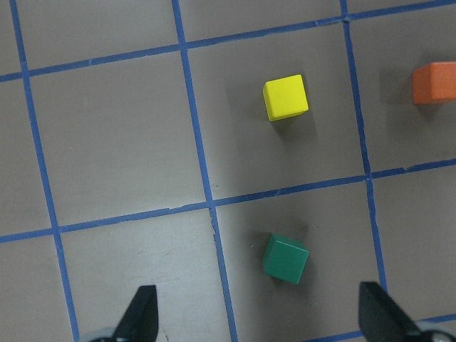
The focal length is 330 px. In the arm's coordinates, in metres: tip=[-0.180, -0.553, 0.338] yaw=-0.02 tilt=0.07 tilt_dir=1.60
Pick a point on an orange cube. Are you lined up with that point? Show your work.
Orange cube: at (434, 80)
Where the gripper would land: (239, 201)
Gap right in the image ≈ 0.265 m
Gap up in the image ≈ 0.170 m
Image right, in the arm's axes = (cos(yaw), sin(yaw)) = (cos(-0.02), sin(-0.02)) = (1.000, -0.020)
Image up, in the arm's axes = (-sin(yaw), cos(yaw)) = (0.020, 1.000)
Move = gap right × image right + gap up × image up = 0.265 × (1.000, -0.020) + 0.170 × (0.020, 1.000) = (0.268, 0.165) m
New position = tip + move = (-0.180, -0.553) + (0.268, 0.165) = (0.088, -0.388) m
Length of the move = √(0.268² + 0.165²) = 0.315 m
Lined up (within 0.02 m)? 0.315 ≥ 0.02, so no
